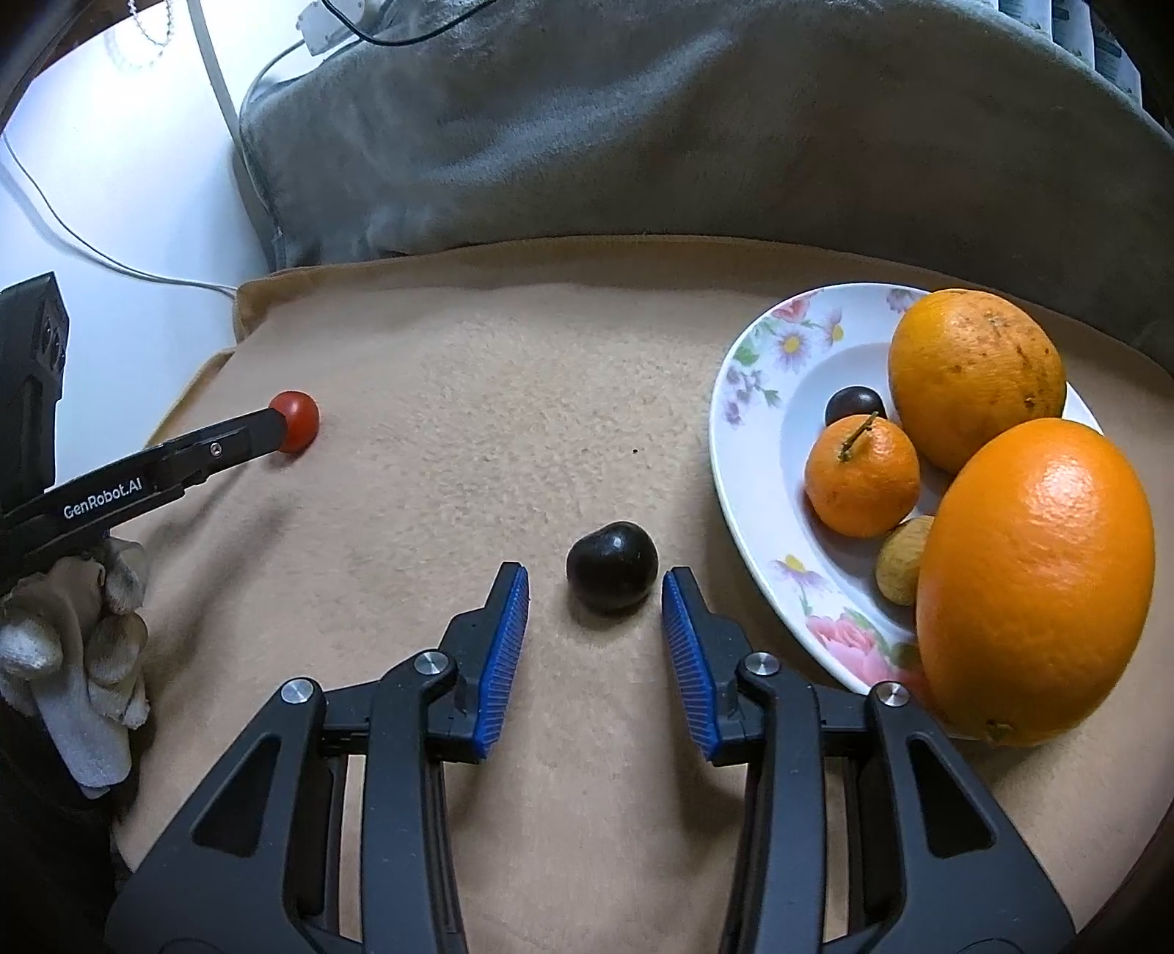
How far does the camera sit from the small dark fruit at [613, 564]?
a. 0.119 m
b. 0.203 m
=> a
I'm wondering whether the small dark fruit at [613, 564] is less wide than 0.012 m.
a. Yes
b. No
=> b
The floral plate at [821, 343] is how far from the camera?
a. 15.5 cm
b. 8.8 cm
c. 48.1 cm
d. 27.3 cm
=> a
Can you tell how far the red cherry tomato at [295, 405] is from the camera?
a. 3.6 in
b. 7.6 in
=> b
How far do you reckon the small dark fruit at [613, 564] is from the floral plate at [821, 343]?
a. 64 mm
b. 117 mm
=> b
